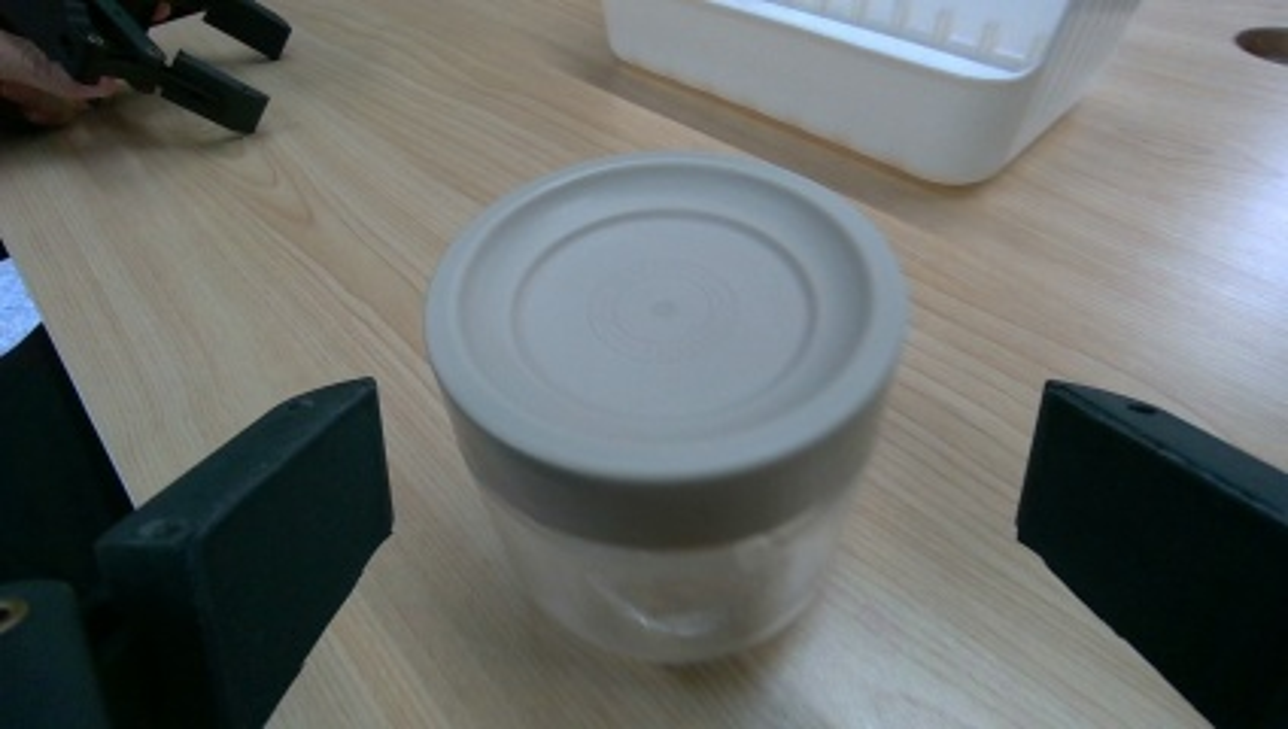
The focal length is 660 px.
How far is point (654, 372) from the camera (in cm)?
10.5
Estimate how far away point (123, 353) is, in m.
0.23
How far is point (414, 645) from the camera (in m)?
0.16
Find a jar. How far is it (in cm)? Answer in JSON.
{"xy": [666, 405], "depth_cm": 10.0}
